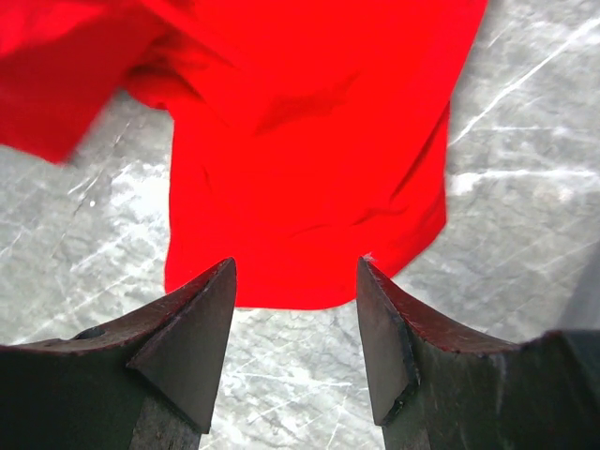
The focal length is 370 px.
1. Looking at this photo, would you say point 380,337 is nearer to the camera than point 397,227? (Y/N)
Y
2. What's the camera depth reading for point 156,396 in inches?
Depth: 2.9 inches.
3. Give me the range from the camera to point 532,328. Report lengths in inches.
Close to 10.0 inches.
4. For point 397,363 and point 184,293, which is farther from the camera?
My answer is point 184,293.
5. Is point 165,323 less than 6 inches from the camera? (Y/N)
Y
